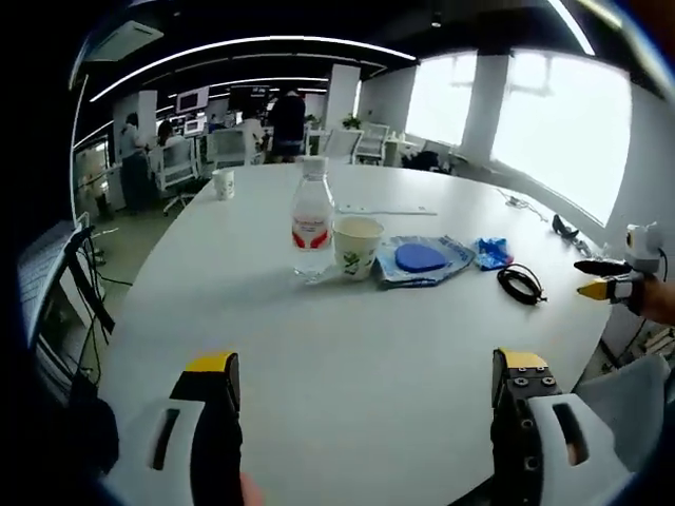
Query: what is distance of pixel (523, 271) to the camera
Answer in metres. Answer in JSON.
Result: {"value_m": 0.442}
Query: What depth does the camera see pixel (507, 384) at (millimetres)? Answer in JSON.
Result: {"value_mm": 67}
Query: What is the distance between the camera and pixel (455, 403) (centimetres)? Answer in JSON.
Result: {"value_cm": 19.3}
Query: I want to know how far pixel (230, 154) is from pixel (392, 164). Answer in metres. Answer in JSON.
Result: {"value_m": 2.261}
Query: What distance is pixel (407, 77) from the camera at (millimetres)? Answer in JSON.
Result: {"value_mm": 3393}
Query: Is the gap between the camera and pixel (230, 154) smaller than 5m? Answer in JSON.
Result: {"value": true}
